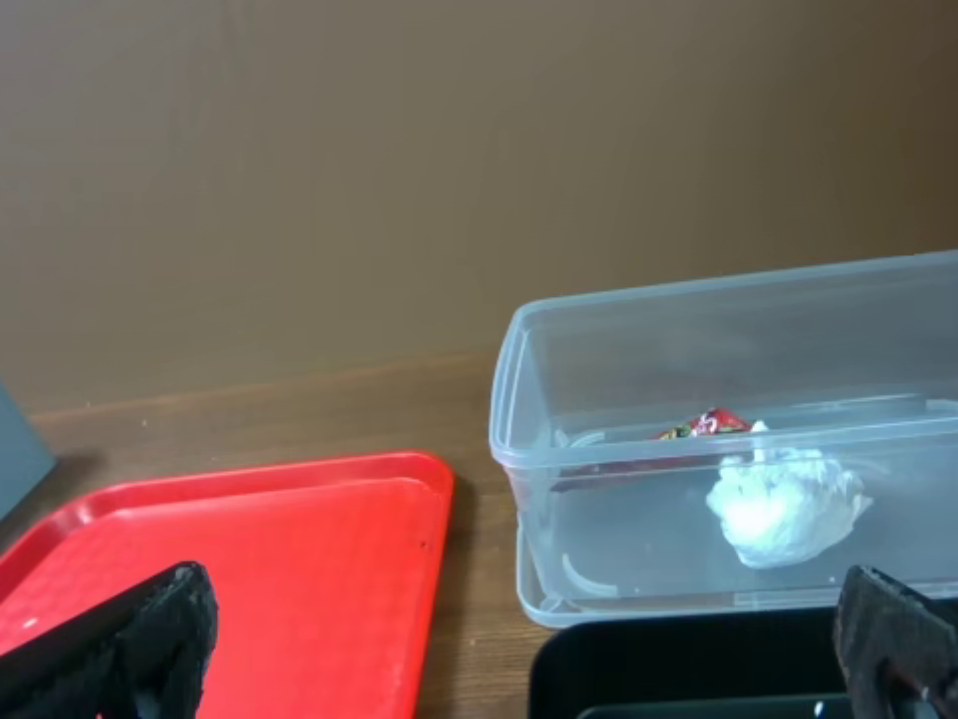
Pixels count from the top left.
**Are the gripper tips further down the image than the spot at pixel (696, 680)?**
no

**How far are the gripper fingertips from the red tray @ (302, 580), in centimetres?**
32.8 cm

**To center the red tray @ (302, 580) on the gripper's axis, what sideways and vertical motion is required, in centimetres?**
13.3 cm left; 20.6 cm down

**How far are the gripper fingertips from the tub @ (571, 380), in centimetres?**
37.0 cm

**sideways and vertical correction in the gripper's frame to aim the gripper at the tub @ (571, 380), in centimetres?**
3.1 cm right; 13.5 cm down

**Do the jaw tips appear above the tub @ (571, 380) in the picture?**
no

